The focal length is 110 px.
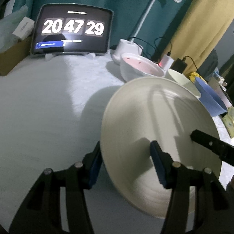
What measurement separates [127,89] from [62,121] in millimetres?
103

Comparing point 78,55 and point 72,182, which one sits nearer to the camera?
point 72,182

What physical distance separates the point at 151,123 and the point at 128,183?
0.084 m

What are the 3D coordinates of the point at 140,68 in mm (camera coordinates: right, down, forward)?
(67, -143, 297)

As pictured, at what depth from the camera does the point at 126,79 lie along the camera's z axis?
24.8 cm

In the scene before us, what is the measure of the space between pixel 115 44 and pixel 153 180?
437 mm

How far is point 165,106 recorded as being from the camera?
163 mm

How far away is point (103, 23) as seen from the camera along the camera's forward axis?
0.855 feet

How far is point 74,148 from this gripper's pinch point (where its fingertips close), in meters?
0.067

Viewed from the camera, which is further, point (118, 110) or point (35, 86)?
point (35, 86)

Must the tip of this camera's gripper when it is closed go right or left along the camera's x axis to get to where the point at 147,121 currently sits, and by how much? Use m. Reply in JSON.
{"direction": "right", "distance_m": 0.030}

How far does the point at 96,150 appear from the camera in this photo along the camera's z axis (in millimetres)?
97

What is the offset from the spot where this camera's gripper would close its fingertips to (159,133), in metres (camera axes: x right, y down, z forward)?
(0.047, -0.011, 0.011)

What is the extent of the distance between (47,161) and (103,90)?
165 mm

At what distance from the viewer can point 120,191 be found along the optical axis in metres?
0.072

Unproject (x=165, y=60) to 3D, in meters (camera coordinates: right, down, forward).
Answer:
(0.180, -0.215, 0.352)

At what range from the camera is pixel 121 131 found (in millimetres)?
120

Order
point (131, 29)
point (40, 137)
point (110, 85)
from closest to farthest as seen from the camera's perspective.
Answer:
point (40, 137)
point (110, 85)
point (131, 29)

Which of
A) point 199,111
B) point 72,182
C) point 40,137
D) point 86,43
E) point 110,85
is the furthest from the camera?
point 86,43

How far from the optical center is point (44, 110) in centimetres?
14.7

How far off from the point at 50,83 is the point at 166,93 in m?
0.220

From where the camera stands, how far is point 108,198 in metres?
0.103

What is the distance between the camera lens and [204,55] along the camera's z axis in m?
0.342

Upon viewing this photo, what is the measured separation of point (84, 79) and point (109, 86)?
5.8 cm

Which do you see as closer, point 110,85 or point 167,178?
point 167,178

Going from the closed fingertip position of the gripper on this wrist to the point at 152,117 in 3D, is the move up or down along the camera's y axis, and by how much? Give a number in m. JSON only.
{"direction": "up", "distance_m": 0.033}

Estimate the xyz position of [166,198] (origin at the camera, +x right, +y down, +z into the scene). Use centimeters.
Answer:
(5.3, 9.3, 9.0)
